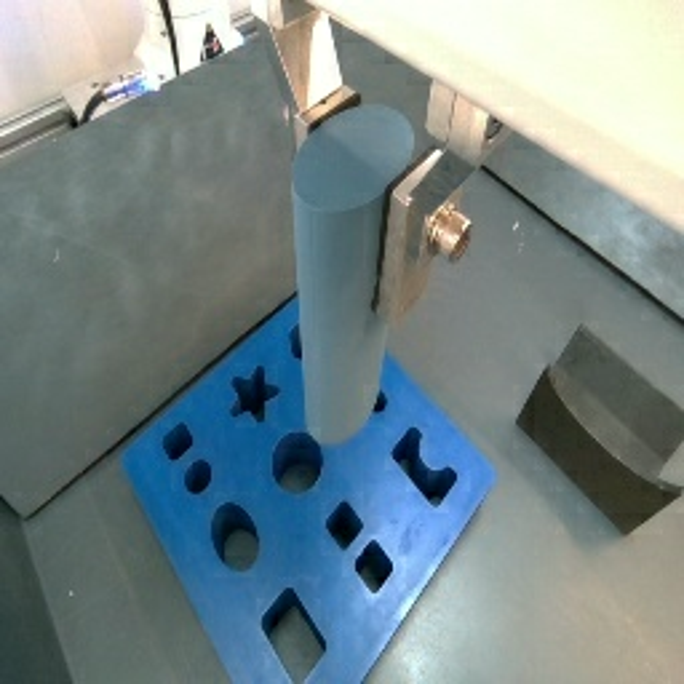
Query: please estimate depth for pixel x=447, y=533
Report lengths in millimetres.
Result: 325 mm
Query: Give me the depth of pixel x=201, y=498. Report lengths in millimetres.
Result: 337 mm
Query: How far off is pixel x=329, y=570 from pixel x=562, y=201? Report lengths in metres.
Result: 0.494 m
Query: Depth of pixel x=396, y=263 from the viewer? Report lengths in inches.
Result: 4.8 in
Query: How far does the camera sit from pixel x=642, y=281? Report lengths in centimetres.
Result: 50.4 cm
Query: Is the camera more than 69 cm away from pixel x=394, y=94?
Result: No
